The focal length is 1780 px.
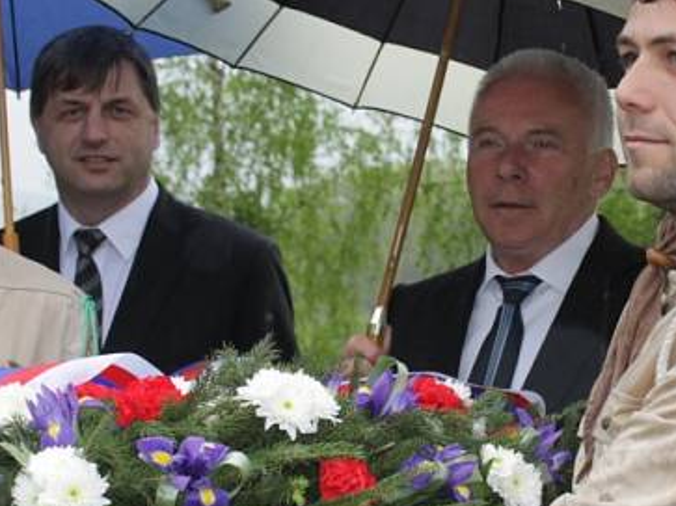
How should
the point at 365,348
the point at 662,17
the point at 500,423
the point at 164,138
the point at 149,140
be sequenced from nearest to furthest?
the point at 662,17 < the point at 500,423 < the point at 365,348 < the point at 149,140 < the point at 164,138

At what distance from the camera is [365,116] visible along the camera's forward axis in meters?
14.4

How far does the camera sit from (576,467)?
2.89 meters

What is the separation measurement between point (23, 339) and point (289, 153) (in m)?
10.2

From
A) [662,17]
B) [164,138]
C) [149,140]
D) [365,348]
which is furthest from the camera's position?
[164,138]

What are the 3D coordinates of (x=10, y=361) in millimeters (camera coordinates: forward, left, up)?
(3633, 658, -220)

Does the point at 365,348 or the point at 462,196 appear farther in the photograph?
the point at 462,196

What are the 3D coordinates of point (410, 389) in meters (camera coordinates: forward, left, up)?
(3.20, -0.13, -0.25)

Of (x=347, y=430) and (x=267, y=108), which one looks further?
(x=267, y=108)

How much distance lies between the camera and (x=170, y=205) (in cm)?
514

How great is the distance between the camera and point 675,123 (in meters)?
2.71

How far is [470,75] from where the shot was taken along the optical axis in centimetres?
535

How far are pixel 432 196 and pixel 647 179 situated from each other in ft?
37.3

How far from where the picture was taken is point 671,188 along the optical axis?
107 inches

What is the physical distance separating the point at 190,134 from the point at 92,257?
8.73 meters

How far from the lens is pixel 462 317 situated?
4514mm

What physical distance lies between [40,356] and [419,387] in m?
0.89

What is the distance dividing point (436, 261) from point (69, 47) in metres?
9.01

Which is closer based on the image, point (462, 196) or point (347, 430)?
point (347, 430)

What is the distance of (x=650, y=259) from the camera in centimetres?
286

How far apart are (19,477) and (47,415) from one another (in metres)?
0.15

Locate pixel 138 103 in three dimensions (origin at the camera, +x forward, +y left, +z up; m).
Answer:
(5.16, 0.57, 0.43)

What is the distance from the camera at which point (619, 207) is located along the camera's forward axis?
47.4 ft
